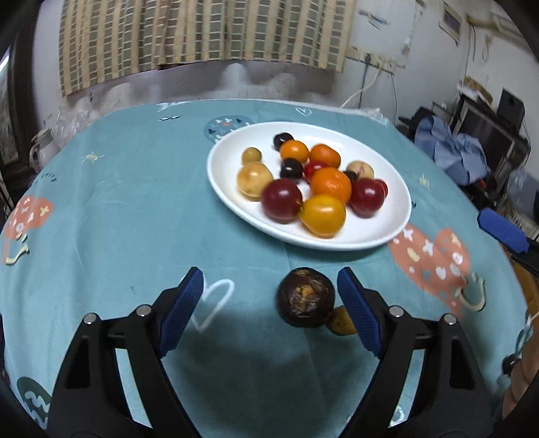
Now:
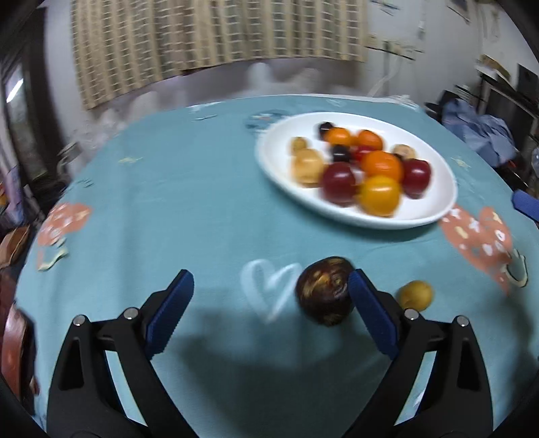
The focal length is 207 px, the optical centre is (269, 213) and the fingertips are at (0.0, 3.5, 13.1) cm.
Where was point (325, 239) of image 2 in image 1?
[263, 256]
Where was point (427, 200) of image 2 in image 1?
[377, 221]
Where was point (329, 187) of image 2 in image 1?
[270, 204]
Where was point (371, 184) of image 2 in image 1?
[314, 202]
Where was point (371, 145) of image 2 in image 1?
[325, 160]
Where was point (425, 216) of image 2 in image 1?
[371, 239]
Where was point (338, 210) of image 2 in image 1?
[278, 228]
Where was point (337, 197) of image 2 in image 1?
[278, 214]
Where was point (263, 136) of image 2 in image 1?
[217, 144]
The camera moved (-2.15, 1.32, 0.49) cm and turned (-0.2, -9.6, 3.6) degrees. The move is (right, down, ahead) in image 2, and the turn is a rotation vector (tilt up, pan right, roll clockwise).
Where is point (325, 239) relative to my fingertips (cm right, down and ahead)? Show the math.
Match in image 1: (263, 256)
Lens distortion: too large to triangulate
Depth ≈ 17.2 cm
Right of the camera ≈ 4.8 cm
Down from the camera ≈ 2.2 cm
From the fingertips = (right, down, depth) - fingertips = (4.8, 2.2, 17.2) - (0.0, 3.5, 13.1) = (4.8, -1.3, 4.1) cm
Between the fingers? no
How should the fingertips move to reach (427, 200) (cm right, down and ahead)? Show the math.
Match in image 1: (377, 221)
Lens distortion: too large to triangulate
Depth ≈ 18.7 cm
Right of the camera ≈ 18.2 cm
Down from the camera ≈ -1.5 cm
From the fingertips = (right, down, depth) - fingertips = (18.2, -1.5, 18.7) - (0.0, 3.5, 13.1) = (18.2, -5.0, 5.6) cm
Between the fingers? no
